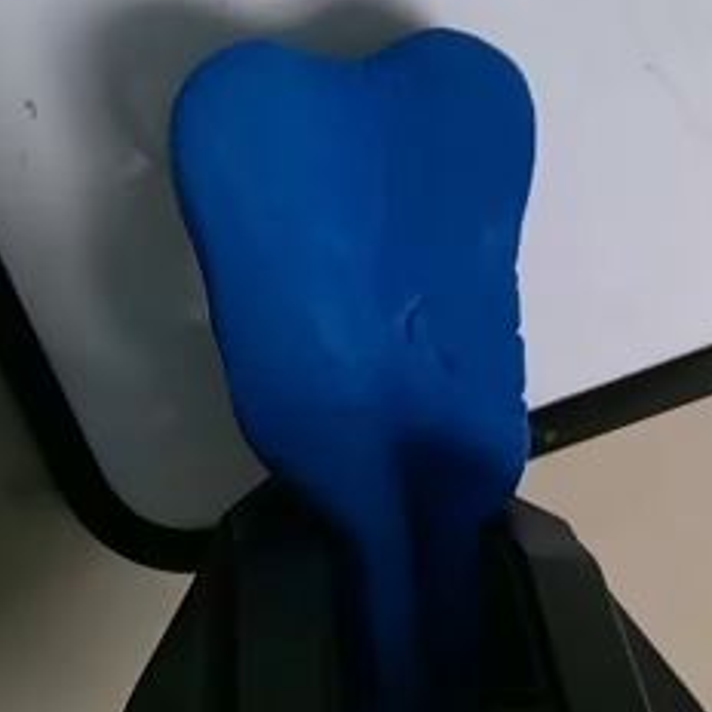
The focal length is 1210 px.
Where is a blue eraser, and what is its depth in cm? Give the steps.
Pixel: (351, 188)
Edge pixels: (231, 395), (523, 395)
Span in the image = 523 - 231 = 292 px
True span: about 3.1 cm
Distance from the camera = focal length * true span / span in the image = 1210 * 3.1 / 292 = 12.8 cm
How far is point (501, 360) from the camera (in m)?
0.126
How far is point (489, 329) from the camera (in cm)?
12.5
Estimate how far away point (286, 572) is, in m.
0.109
